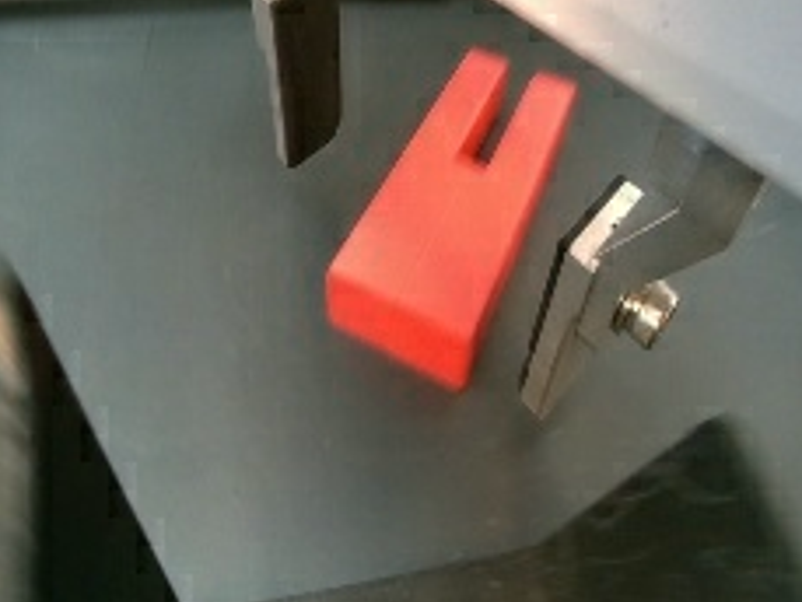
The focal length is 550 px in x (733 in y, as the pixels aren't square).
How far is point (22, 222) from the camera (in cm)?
17.0
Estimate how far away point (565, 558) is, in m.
0.107
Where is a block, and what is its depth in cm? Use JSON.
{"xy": [418, 281], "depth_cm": 13.8}
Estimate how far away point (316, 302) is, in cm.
15.5
